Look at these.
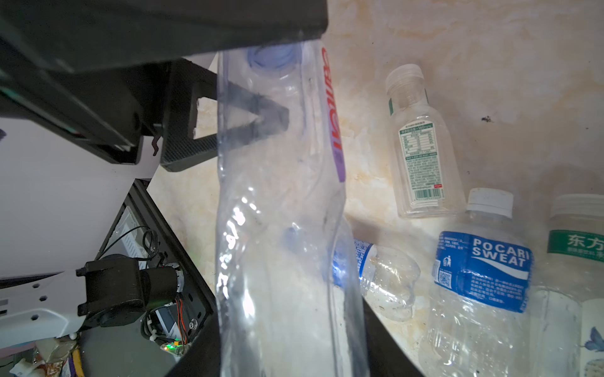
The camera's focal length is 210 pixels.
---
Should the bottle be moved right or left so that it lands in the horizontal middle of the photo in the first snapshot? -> Left.
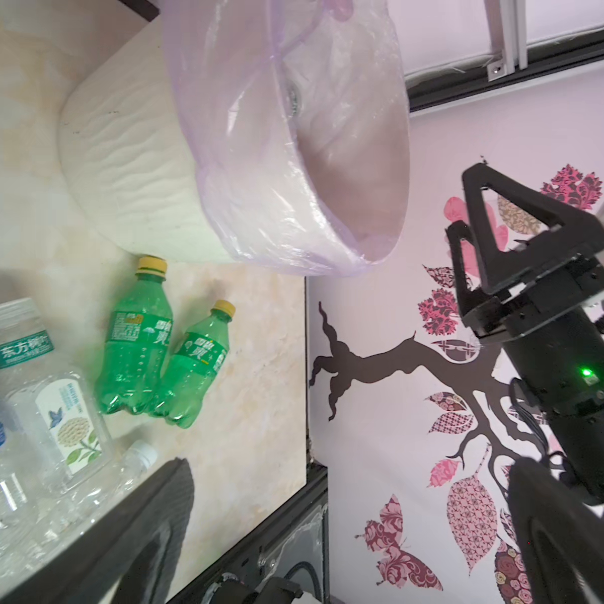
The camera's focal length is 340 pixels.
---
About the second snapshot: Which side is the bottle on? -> Left.
